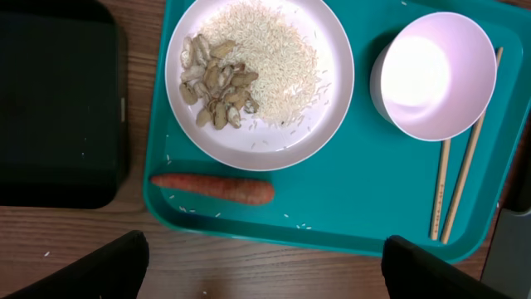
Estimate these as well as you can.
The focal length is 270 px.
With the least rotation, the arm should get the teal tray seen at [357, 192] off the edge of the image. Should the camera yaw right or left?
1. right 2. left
2.
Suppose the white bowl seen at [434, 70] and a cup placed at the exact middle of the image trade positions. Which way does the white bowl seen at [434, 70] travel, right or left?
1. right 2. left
2.
